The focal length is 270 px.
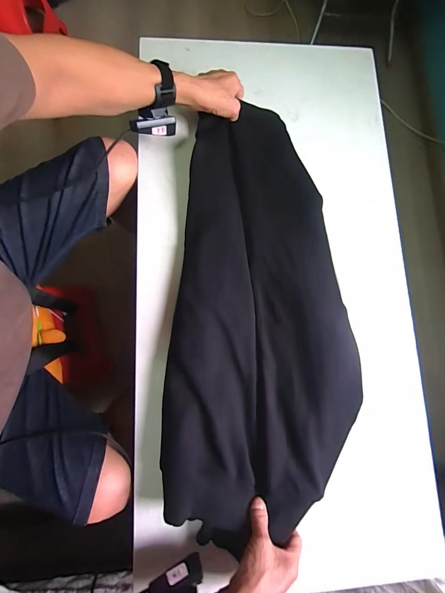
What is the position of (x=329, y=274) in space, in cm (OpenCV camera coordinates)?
(17.1, -3.8, 43.8)

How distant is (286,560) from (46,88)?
64.7 centimetres

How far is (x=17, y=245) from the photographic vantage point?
46.5cm

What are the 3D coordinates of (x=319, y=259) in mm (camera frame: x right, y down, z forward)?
(158, -62, 445)

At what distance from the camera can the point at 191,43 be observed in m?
0.53

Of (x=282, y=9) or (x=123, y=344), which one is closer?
(x=123, y=344)

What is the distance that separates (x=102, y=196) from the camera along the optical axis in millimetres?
476

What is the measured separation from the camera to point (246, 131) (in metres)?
0.49

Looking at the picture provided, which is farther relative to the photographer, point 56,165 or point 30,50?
point 56,165

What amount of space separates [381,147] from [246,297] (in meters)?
0.44

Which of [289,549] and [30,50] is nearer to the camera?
[30,50]

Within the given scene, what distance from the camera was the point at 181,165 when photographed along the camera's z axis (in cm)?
48.9

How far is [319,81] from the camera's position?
1.780 feet

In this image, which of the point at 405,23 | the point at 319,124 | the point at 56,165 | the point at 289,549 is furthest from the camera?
the point at 405,23

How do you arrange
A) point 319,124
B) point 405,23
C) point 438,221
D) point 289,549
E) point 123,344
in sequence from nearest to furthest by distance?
point 289,549
point 319,124
point 123,344
point 405,23
point 438,221

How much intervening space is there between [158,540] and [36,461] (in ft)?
0.72

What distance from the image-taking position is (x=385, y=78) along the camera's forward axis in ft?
3.72

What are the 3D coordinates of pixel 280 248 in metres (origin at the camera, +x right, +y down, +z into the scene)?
(0.098, -0.084, 0.459)

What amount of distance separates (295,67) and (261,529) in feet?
2.67

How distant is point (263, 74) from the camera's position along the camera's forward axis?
531 mm

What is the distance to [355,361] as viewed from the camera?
1.471 feet

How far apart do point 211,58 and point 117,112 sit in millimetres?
315

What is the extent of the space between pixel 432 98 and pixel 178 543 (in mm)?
1640
